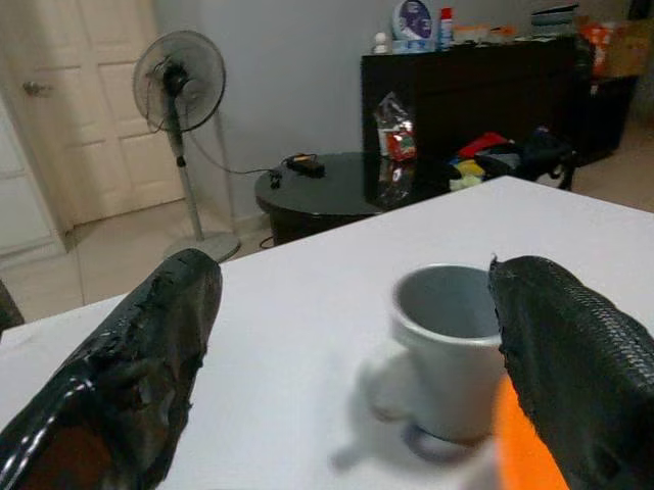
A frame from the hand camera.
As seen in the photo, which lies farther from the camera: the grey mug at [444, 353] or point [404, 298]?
point [404, 298]
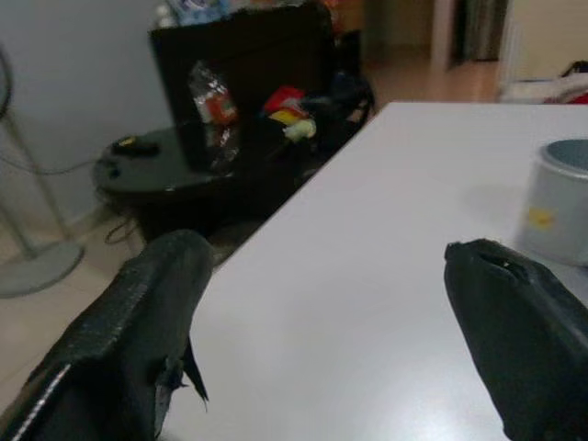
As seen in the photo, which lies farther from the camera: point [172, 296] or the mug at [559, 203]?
mug at [559, 203]
